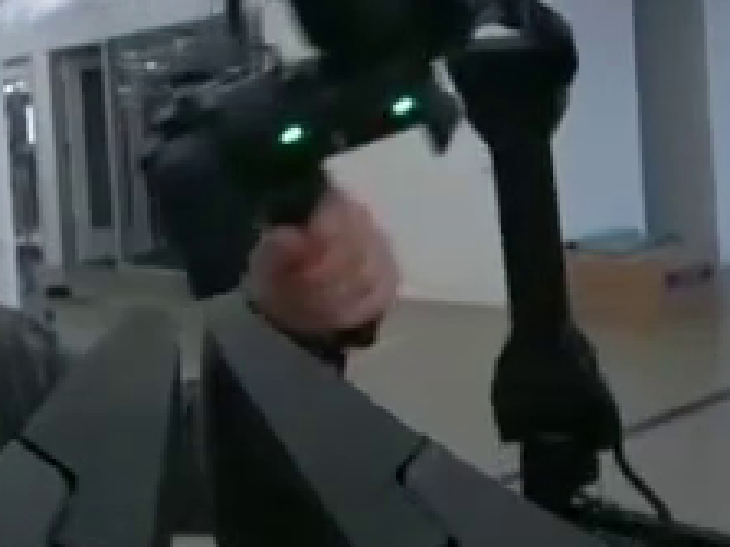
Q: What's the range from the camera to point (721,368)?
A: Roughly 15.1 feet.
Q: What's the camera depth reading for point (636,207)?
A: Roughly 20.0 feet.
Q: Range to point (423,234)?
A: Roughly 18.8 feet.
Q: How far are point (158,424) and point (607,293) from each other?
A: Roughly 18.1 feet.
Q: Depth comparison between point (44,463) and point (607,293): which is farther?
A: Point (607,293).
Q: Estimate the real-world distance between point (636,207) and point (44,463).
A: Roughly 20.4 feet.
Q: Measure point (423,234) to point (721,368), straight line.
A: Roughly 5.4 feet.
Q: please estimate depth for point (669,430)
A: Roughly 12.9 feet.
